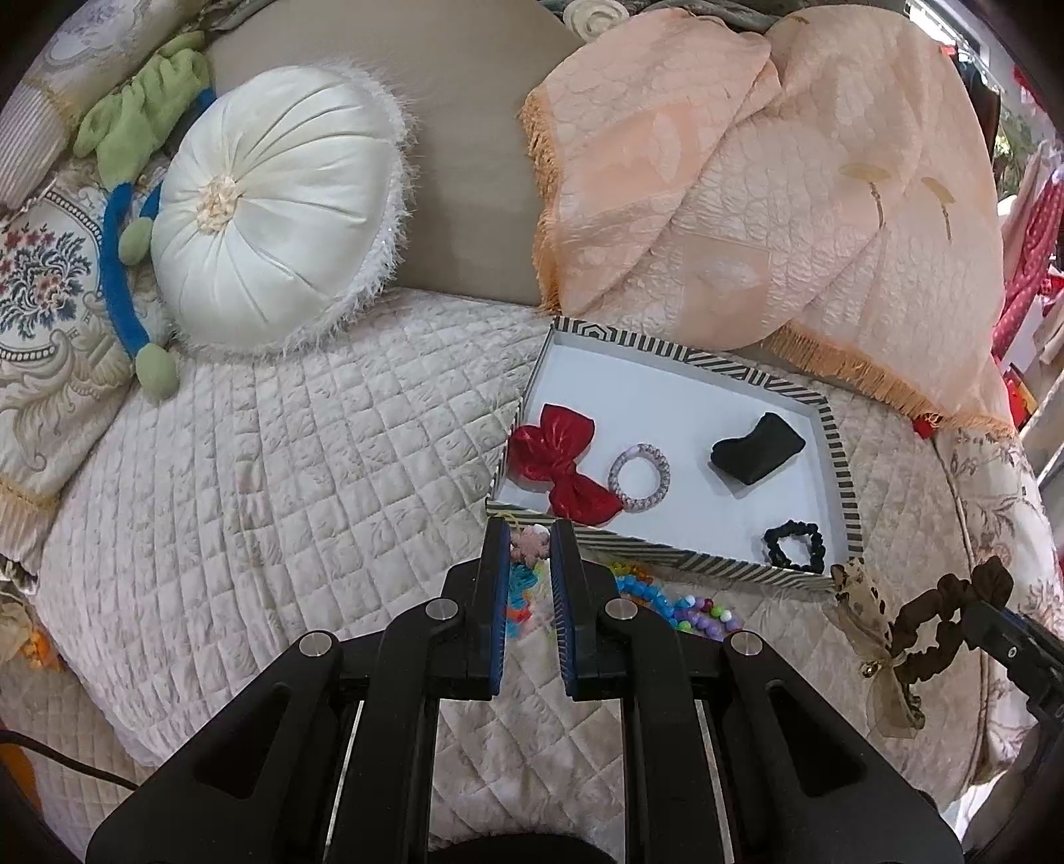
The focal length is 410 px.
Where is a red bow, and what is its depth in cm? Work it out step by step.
Location: (566, 459)
Opposite edges: (524, 425), (622, 510)
Apparent size = sqrt((622 - 524)^2 + (510 - 425)^2) = 130 px
True size: about 10.2 cm
Depth = focal length * true size / apparent size = 410 * 10.2 / 130 = 32.2 cm
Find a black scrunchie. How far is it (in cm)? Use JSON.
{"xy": [795, 545], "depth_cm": 30.1}
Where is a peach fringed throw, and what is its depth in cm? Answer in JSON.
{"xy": [765, 200], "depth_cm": 33.5}
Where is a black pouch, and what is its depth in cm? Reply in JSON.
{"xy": [759, 447], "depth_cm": 33.2}
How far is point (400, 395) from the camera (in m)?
0.39
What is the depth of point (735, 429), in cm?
38.1
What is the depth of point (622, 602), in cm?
7.9
